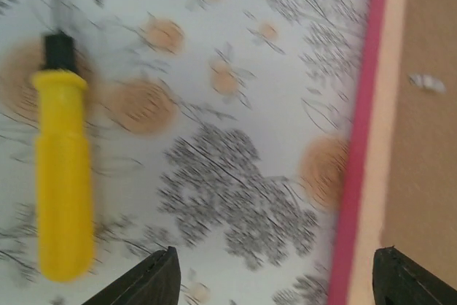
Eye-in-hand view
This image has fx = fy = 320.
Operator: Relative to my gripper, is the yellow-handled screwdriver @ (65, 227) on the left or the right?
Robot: left
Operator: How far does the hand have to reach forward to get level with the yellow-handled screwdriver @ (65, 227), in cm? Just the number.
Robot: 2.1
